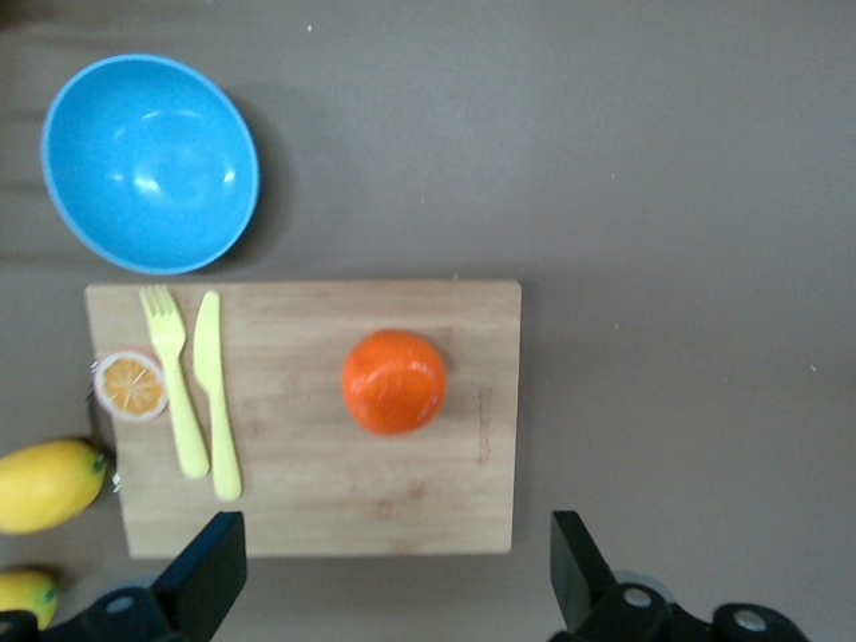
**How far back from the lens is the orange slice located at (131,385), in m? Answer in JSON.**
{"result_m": 0.402}

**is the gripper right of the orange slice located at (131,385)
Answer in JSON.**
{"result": true}

